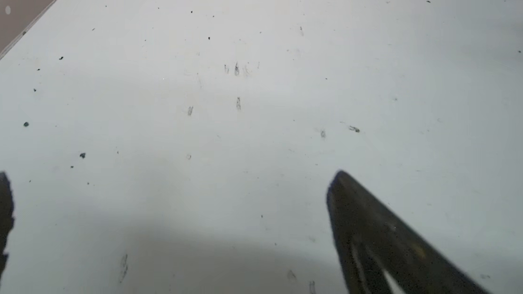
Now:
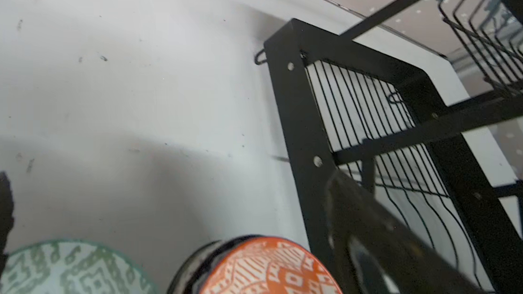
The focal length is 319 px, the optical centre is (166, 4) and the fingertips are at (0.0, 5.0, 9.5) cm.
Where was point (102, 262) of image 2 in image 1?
out of view
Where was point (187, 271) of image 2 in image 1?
out of view
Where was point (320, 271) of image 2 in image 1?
out of view
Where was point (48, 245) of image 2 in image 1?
out of view
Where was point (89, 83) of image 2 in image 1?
[346, 163]
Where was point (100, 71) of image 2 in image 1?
[356, 146]
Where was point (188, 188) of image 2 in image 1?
out of view
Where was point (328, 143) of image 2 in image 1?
out of view
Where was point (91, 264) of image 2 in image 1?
out of view
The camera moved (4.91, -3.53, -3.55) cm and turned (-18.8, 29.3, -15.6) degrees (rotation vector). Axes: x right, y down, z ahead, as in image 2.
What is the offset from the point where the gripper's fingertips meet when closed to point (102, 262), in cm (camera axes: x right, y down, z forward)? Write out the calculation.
Same point in image 1: out of view, so can't triangulate
Estimated depth ≈ 14.7 cm
Right of the camera ≈ -3.0 cm
Down from the camera ≈ 11.2 cm
From the fingertips = (right, down, depth) - fingertips = (-3.0, 11.2, 14.7) - (0.0, 5.0, 9.5) = (-3.0, 6.2, 5.2) cm
Between the fingers? no
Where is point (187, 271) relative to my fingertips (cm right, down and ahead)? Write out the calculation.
Same point in image 1: out of view, so can't triangulate
Estimated depth ≈ 17.8 cm
Right of the camera ≈ 1.1 cm
Down from the camera ≈ 14.0 cm
From the fingertips = (right, down, depth) - fingertips = (1.1, 14.0, 17.8) - (0.0, 5.0, 9.5) = (1.1, 9.0, 8.3) cm
Between the fingers? no
